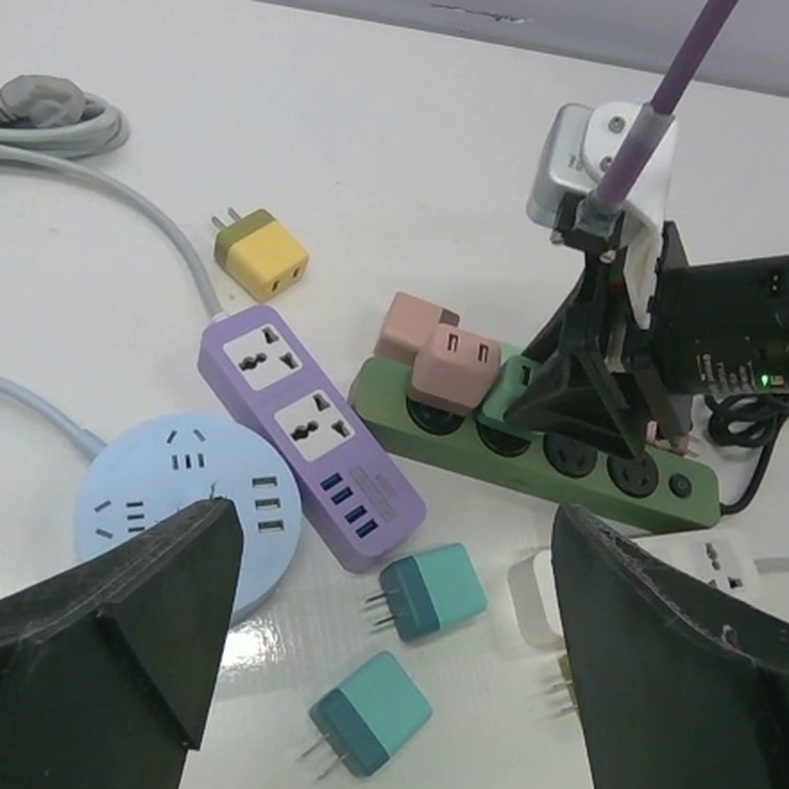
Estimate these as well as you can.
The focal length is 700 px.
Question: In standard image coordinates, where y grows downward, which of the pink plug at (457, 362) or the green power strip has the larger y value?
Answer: The green power strip

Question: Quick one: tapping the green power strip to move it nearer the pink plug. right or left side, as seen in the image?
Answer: Right

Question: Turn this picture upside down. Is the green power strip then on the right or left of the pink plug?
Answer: Left

